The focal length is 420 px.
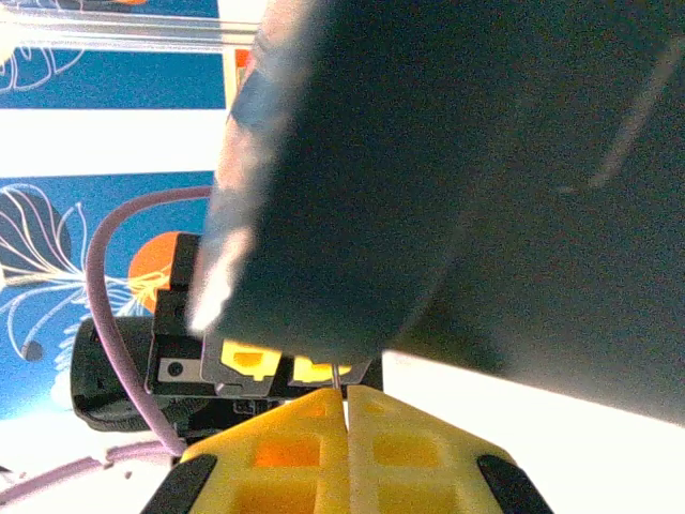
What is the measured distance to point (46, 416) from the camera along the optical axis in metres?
0.73

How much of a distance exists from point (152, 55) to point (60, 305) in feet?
1.51

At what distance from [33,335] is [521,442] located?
80.9 centimetres

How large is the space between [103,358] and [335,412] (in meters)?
0.19

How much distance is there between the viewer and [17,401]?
71.7cm

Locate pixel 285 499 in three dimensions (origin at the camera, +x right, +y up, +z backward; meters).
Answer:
(-0.008, -0.035, -0.060)

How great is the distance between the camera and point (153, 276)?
745mm

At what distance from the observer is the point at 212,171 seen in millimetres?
756

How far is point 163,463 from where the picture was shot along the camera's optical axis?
0.29 m

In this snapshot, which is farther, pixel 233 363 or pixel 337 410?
pixel 233 363

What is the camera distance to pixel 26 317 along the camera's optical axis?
2.331ft

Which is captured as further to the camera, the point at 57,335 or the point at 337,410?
the point at 57,335

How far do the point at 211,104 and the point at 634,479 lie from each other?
777mm

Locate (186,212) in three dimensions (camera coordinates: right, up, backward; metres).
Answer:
(-0.274, 0.079, -0.748)

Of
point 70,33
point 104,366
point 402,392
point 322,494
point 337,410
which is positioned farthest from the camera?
point 70,33

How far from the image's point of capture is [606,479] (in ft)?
0.45

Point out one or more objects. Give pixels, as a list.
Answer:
- key (335, 376)

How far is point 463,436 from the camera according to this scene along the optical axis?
0.07 meters
